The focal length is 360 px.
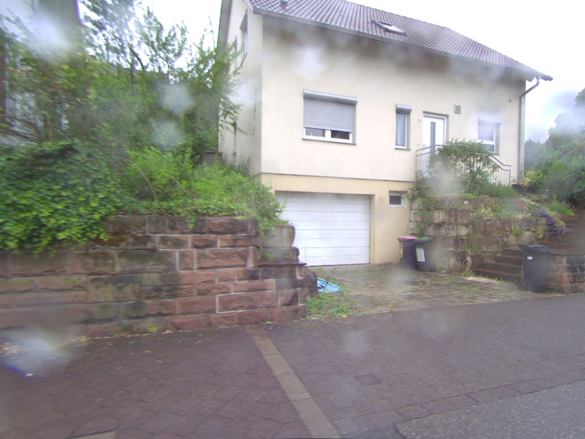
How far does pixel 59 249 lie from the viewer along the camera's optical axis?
4.10 m

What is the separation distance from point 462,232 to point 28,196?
9323 mm

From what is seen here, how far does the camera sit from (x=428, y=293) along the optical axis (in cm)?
708

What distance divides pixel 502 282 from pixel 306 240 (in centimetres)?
526

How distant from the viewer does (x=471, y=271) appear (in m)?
9.15

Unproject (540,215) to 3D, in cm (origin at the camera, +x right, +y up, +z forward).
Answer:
(724, 11, 1003)

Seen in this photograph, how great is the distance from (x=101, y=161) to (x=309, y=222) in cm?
664

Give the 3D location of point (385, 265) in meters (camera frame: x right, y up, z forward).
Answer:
(2.93, -1.40, 11.16)

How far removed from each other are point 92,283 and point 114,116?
1.90m

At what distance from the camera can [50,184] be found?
172 inches

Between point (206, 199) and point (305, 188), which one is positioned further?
point (305, 188)

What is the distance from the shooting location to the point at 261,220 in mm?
6014

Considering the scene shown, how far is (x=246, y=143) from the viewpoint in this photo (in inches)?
449

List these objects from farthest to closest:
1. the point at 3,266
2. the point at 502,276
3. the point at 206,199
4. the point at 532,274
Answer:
the point at 502,276 > the point at 532,274 > the point at 206,199 > the point at 3,266

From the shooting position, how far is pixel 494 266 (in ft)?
29.1

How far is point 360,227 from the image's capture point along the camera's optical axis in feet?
37.2

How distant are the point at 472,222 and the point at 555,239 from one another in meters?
2.39

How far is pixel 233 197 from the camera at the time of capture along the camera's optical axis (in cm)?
607

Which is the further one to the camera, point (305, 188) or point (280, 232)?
point (305, 188)

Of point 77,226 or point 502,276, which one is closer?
point 77,226

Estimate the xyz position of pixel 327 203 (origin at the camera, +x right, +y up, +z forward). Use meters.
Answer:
(1.10, 0.47, 10.95)

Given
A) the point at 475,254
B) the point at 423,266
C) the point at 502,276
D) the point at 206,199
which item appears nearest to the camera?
the point at 206,199

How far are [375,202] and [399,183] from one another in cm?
107
